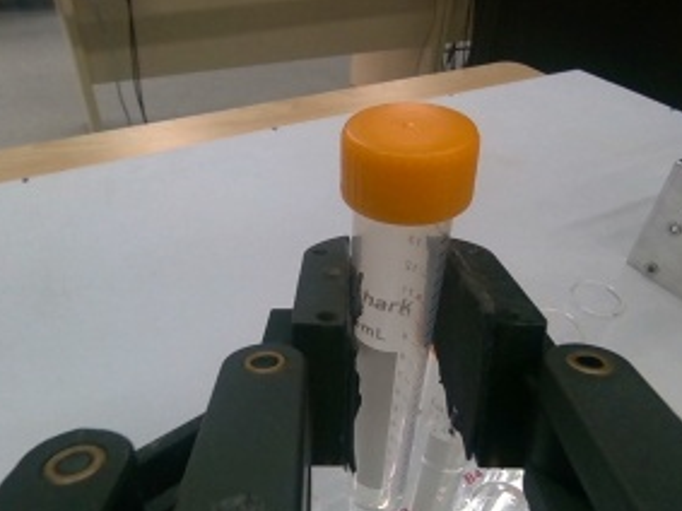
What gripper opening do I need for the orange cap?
1.9 centimeters
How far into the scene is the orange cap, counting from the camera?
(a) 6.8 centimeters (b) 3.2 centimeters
a
